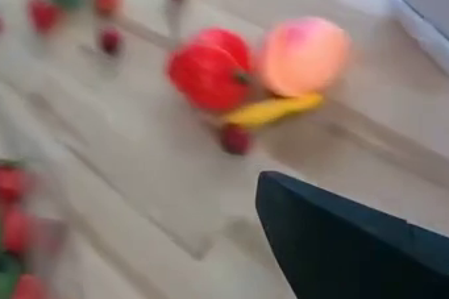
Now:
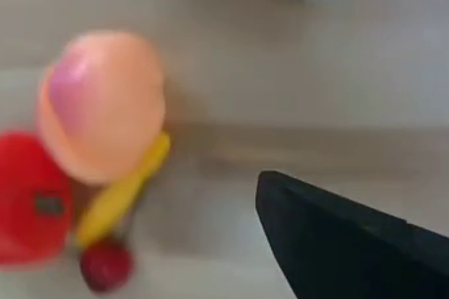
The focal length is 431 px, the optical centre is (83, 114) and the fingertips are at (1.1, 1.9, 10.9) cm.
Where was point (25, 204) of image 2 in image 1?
[230, 73]
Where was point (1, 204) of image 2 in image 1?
[221, 61]
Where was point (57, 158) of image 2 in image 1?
[262, 64]
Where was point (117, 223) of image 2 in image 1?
[256, 126]
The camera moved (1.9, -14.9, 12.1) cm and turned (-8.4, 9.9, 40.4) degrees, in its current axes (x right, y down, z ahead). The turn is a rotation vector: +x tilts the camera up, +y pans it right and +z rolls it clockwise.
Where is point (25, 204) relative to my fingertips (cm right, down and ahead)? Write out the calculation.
In image 1: (230, 73)
Lens distortion: small
With the camera's turn undone = (230, 73) rotated by (8.4, -9.9, -40.4) degrees = (78, -46)
Shift in y = -46 - 204 = -250 px
Pixels from centre = -46 - 114 = -160 px
Depth = (focal length · move down - pixels from centre · move ahead) / shift = (431 · (-14.9) - (-160) · 12.1) / (-250) = (-6421.9 - (-1936)) / (-250) = -4485.9 / (-250) = 17.9 cm
Right of the camera = (x - centre x) · depth / focal length = (25 - 83) · 17.9 / 431 = -2.4 cm
Down from the camera = (y - centre y) · depth / focal length = (204 - 114) · 17.9 / 431 = 3.7 cm
Offset = (right, down, depth) - fingertips = (-2.4, 3.7, 17.9) - (1.1, 1.9, 10.9) = (-3.5, 1.8, 7.0) cm
Would closing now pinch that exact spot? no
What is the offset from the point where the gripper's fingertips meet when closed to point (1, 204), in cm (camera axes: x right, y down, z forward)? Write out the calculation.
In image 1: (221, 61)
Lens distortion: small
With the camera's turn undone = (221, 61) rotated by (8.4, -9.9, -40.4) degrees = (63, -51)
Shift in y = -51 - 204 = -255 px
Pixels from centre = -51 - 114 = -165 px
Depth = (focal length · move down - pixels from centre · move ahead) / shift = (431 · (-14.9) - (-165) · 12.1) / (-255) = (-6421.9 - (-1996.5)) / (-255) = -4425.4 / (-255) = 17.4 cm
Right of the camera = (x - centre x) · depth / focal length = (1 - 83) · 17.4 / 431 = -3.3 cm
Down from the camera = (y - centre y) · depth / focal length = (204 - 114) · 17.4 / 431 = 3.6 cm
Offset = (right, down, depth) - fingertips = (-3.3, 3.6, 17.4) - (1.1, 1.9, 10.9) = (-4.4, 1.7, 6.5) cm
Would closing now pinch that exact spot? no
